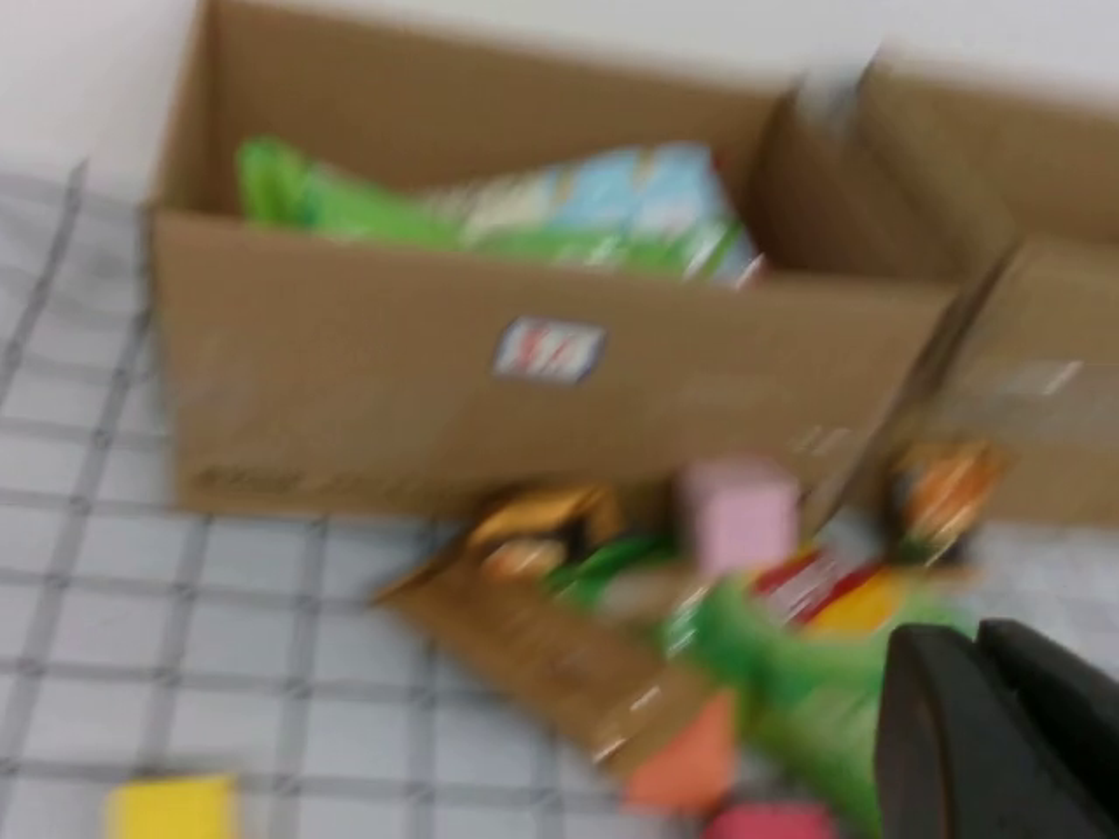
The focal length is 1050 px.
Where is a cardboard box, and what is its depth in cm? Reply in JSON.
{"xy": [340, 374], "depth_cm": 39.6}
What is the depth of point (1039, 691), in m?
0.096
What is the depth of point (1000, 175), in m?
0.616
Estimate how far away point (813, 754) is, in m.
0.416
